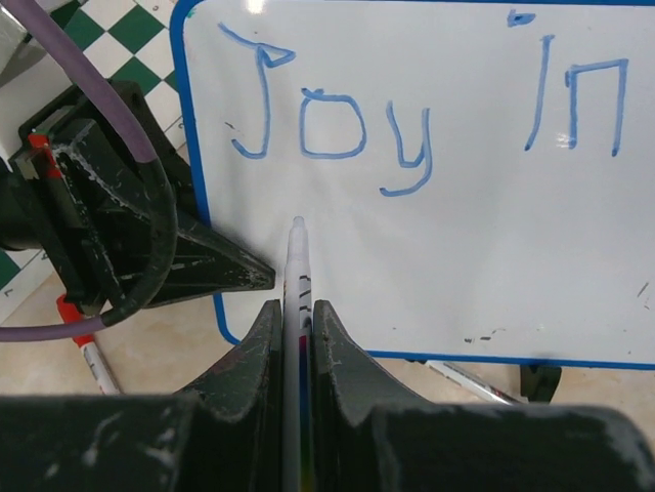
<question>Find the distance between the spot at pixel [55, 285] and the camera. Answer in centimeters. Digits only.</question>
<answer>33.1</answer>
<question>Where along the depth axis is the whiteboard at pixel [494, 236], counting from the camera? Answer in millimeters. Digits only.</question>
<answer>231</answer>
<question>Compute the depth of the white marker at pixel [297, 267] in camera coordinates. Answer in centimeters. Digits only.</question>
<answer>16.7</answer>
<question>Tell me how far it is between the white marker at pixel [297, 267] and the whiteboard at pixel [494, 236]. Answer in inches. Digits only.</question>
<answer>4.6</answer>
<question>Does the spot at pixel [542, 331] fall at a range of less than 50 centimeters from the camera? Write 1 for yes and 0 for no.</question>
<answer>1</answer>
